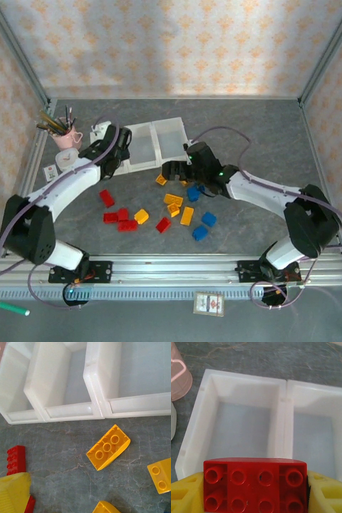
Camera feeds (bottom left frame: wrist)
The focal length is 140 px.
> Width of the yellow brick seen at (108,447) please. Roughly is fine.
4 centimeters
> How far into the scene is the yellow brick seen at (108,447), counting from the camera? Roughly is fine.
20 centimeters
